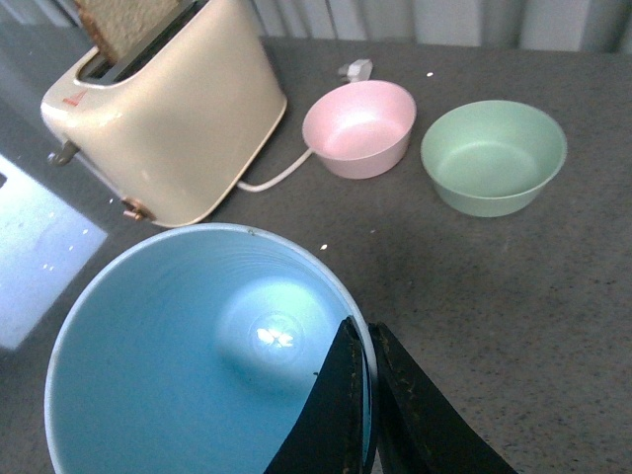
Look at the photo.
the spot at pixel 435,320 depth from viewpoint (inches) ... 12.8
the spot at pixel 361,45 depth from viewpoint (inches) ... 21.6
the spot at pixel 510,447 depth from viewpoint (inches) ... 10.5
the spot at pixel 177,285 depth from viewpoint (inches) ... 5.2
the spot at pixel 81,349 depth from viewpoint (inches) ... 4.2
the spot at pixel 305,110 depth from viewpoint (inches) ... 19.8
